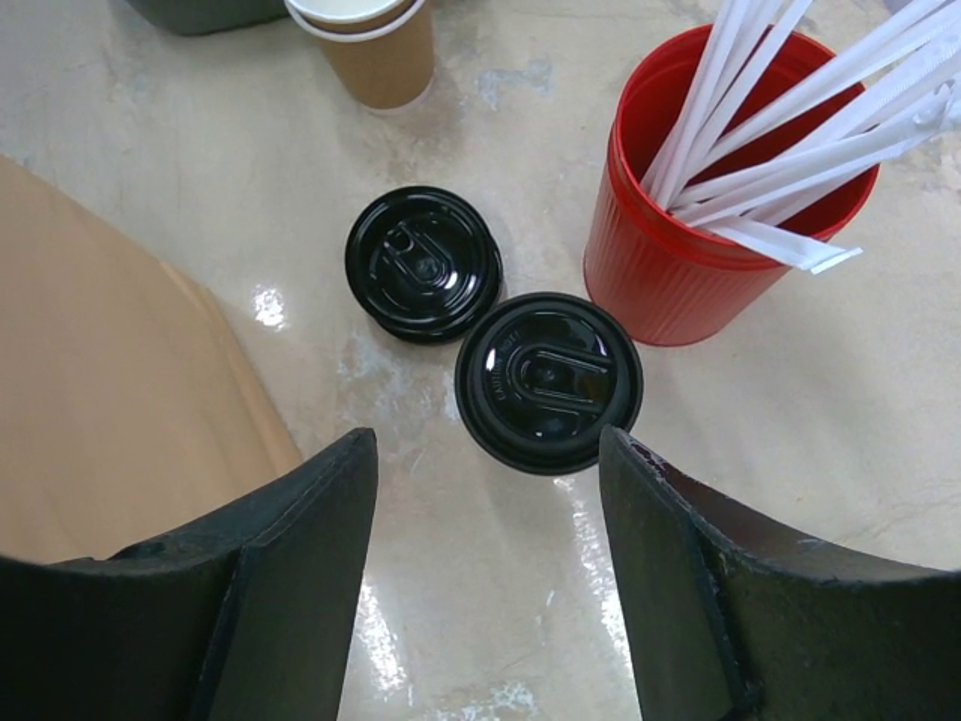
Work out how far left or right the red straw cup is from the claw. (Unit: inches) No need to be exact. Format: JSON Positive means right.
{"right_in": 3}

Work out how far left or right the black lid at (x=548, y=367) is from the claw. (Unit: inches) No need to be exact. Format: JSON Positive means right.
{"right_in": 1}

Is the gripper going to be short of the red straw cup even after moving 9 inches in the direction it points? Format: JSON
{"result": false}

